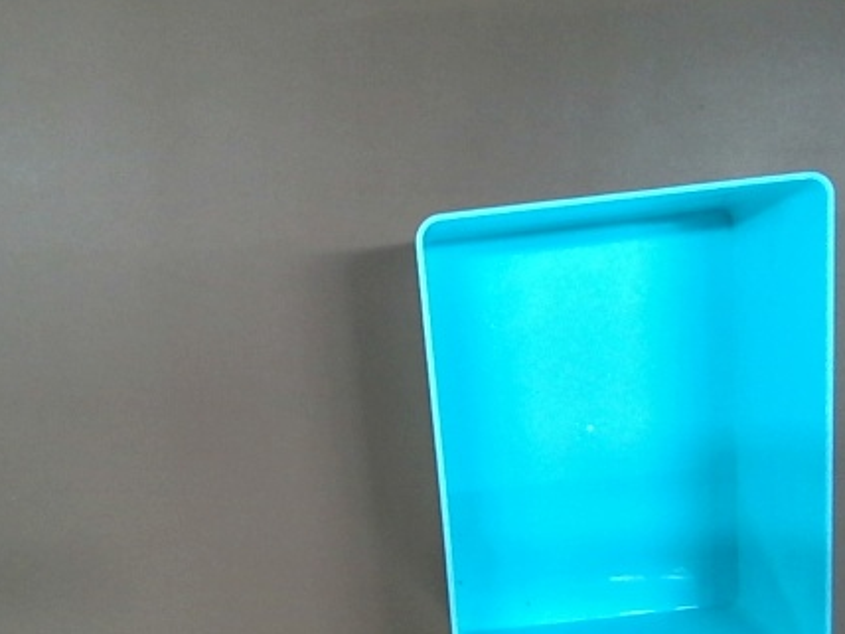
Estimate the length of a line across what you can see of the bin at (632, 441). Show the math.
Real size: about 25.2 cm
Edge pixels: (437, 464), (834, 427)
Size in the image = sqrt((834 - 437)^2 + (464 - 427)^2) = 399 px
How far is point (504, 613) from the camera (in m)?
0.585
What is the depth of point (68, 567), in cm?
58.3
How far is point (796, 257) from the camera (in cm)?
46.6
